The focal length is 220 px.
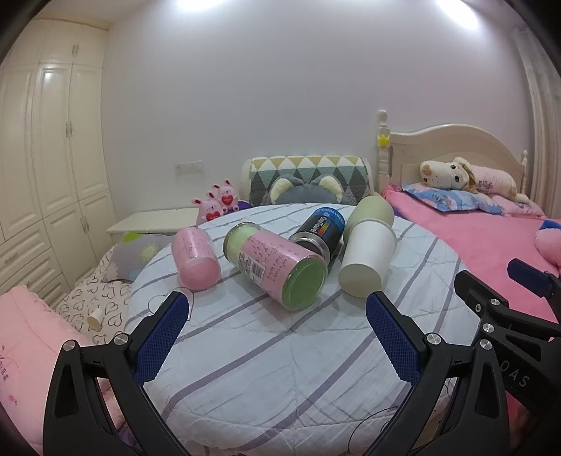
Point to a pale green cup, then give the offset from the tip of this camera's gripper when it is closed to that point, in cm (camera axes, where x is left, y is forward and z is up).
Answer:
(373, 210), offset (-15.7, 19.3, 6.8)

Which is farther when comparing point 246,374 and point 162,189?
point 162,189

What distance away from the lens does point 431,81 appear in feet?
2.950

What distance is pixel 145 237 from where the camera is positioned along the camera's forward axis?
1.098 meters

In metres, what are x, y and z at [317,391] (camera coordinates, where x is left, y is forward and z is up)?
(-0.032, 0.133, -0.126)

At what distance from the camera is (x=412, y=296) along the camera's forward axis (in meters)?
0.215

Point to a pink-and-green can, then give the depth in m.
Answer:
(276, 264), 0.214 m

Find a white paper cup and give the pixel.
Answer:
(368, 257)

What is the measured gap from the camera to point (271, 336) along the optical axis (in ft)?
0.629

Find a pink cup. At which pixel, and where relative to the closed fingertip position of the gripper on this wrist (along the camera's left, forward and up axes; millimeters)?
(195, 257), offset (97, 116, 2)

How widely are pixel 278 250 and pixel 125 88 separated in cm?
194.3

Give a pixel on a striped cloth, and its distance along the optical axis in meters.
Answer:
(280, 368), 0.157 meters

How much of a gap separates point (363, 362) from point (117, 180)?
2.086 metres

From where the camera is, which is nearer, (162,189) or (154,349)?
(154,349)

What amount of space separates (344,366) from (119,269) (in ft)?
4.088

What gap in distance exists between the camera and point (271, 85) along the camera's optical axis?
1104mm

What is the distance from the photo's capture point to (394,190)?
118.8 centimetres

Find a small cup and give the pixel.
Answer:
[95,317]

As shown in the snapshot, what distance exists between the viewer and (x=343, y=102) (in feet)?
3.580

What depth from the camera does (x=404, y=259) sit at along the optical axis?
29.0cm

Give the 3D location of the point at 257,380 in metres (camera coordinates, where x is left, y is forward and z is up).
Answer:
(0.016, 0.146, -0.122)

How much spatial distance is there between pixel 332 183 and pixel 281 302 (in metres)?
0.926

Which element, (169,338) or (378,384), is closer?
(169,338)
